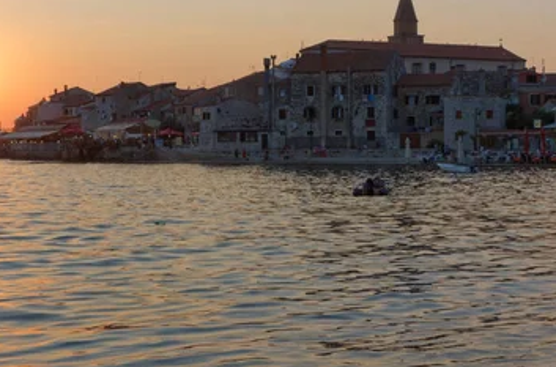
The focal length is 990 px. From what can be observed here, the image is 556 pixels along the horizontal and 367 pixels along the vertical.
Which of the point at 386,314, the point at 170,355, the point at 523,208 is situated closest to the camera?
the point at 170,355

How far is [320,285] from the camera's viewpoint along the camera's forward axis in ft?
60.8

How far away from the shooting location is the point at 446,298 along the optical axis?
659 inches

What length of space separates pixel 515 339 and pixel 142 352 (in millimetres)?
4880

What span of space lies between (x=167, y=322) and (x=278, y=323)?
5.40 feet

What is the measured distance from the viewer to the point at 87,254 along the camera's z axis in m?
24.4

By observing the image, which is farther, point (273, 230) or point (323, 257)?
point (273, 230)

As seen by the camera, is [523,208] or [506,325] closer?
[506,325]

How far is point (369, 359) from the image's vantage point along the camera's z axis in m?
11.9

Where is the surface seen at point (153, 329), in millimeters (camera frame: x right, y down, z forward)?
(-1764, 2077, 14016)

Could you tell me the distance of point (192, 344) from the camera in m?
12.9

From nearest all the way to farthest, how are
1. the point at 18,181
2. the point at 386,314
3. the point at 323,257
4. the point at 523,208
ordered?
the point at 386,314 < the point at 323,257 < the point at 523,208 < the point at 18,181

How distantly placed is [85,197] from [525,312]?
123ft

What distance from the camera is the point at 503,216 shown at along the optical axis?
3609 cm

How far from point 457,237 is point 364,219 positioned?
721 centimetres

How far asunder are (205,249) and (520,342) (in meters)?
13.5

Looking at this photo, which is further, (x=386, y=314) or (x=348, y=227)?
(x=348, y=227)

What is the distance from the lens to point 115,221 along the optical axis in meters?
35.1

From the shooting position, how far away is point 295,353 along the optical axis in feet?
40.4

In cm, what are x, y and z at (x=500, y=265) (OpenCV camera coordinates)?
(483, 178, 2164)

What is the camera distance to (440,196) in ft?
161

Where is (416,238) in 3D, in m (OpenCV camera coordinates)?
(3.91, 1.56, 28.10)

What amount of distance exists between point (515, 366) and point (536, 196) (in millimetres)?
38417
